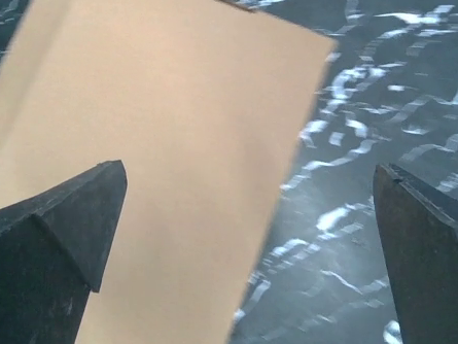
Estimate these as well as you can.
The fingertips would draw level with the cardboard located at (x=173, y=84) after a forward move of 129 mm.
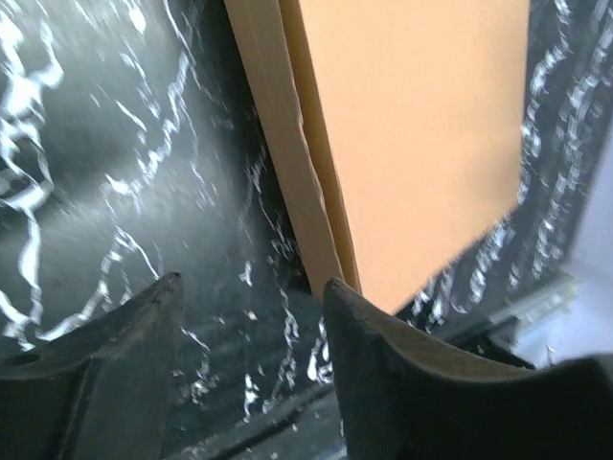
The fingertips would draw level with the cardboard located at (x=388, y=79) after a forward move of 115 mm.
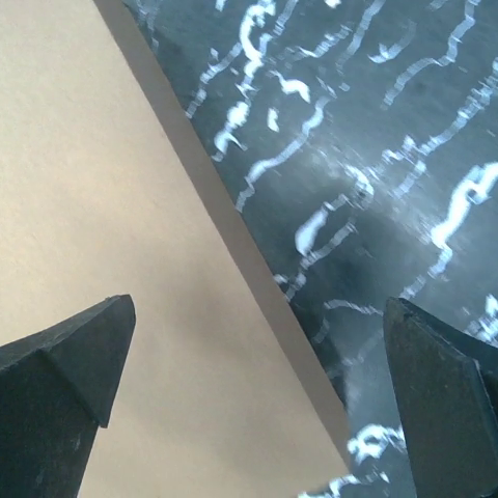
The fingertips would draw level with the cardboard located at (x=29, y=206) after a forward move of 63 mm.
